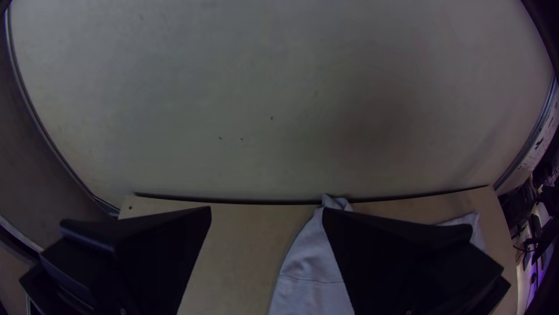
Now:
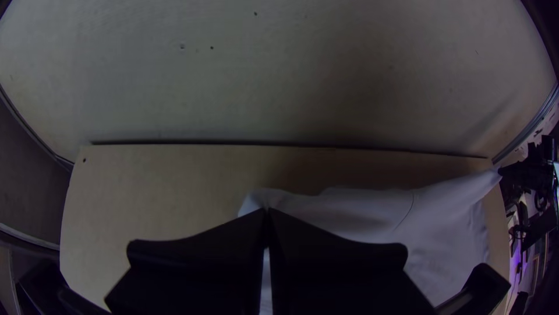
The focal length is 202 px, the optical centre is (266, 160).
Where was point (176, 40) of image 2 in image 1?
[215, 132]
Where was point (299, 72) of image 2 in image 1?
[305, 153]
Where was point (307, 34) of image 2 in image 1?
[309, 128]
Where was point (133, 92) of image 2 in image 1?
[179, 162]
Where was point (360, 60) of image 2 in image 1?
[350, 140]
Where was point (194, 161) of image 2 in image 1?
[227, 216]
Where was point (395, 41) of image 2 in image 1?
[378, 120]
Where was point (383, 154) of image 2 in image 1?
[379, 204]
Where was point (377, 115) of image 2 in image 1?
[370, 174]
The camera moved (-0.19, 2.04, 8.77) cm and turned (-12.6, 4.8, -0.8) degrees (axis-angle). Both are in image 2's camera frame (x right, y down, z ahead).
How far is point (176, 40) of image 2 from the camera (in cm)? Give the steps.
Same point in image 1: (215, 132)
Lens distortion: too large to triangulate
Depth by eye: about 15.3 cm
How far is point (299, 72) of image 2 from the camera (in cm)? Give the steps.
Same point in image 1: (305, 153)
Lens distortion: too large to triangulate
Depth by eye: about 20.0 cm
